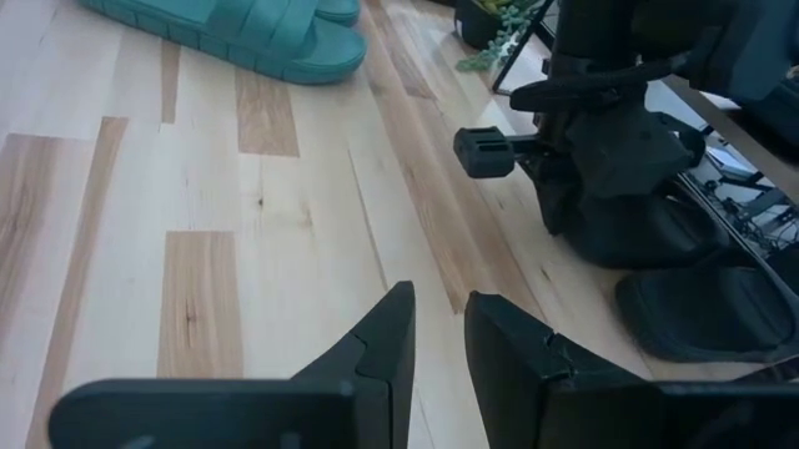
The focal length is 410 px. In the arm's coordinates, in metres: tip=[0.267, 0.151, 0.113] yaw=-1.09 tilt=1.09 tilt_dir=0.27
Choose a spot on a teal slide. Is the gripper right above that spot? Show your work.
Teal slide: at (267, 35)
Spot straight below the gripper: (324, 420)
Error right in the picture ≈ -0.092 m
Error up in the picture ≈ 0.294 m
Picture right, in the arm's axes = (cos(yaw), sin(yaw)) = (cos(-1.09), sin(-1.09)) = (0.462, -0.887)
Picture up, in the arm's axes = (-sin(yaw), cos(yaw)) = (0.887, 0.462)
Move = error right · picture right + error up · picture up = -0.092 · (0.462, -0.887) + 0.294 · (0.887, 0.462) = (0.218, 0.217) m
Goal = tip + move = (0.267, 0.151) + (0.218, 0.217) = (0.485, 0.368) m
Distance to move = √(0.218² + 0.217²) = 0.308 m
Lined up (within 0.02 m)? 0.308 ≥ 0.02, so no
